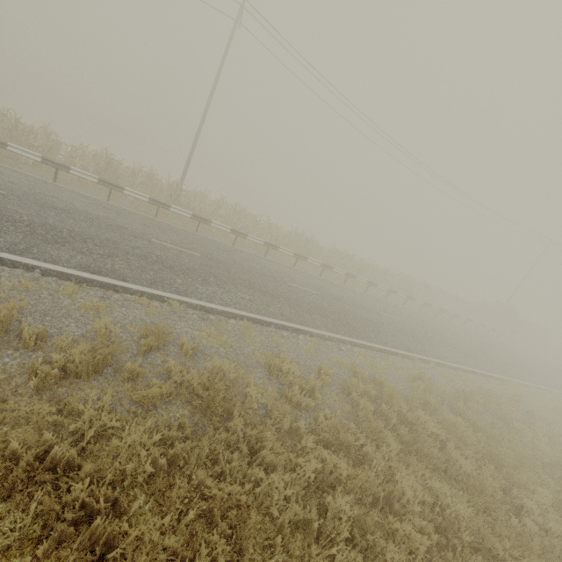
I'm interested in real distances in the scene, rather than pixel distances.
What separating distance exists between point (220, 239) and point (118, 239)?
6.91 m

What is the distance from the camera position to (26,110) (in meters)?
33.0

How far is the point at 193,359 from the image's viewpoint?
582cm

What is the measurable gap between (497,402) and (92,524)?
13597 millimetres

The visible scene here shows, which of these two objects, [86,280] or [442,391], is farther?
[442,391]

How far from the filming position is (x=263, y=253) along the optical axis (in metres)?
17.2

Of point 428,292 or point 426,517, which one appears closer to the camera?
point 426,517

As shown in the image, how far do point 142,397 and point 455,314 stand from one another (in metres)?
25.9

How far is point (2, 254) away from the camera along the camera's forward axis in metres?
5.91

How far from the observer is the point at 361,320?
1257 centimetres

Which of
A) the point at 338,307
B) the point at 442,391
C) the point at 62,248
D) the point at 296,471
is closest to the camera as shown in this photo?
the point at 296,471

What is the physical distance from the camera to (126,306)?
6.46 meters

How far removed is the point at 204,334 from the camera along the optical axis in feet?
22.2

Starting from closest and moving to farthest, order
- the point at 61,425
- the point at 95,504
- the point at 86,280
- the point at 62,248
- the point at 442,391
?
the point at 95,504, the point at 61,425, the point at 86,280, the point at 62,248, the point at 442,391

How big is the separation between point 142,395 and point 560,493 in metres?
10.4

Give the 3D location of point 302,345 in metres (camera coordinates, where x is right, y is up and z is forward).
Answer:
(0.65, -1.94, 8.43)

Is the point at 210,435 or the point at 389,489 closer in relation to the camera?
the point at 210,435

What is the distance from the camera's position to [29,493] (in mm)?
3008

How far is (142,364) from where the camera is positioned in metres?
5.10

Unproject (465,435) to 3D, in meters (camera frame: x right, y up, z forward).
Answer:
(4.64, -3.86, 7.05)
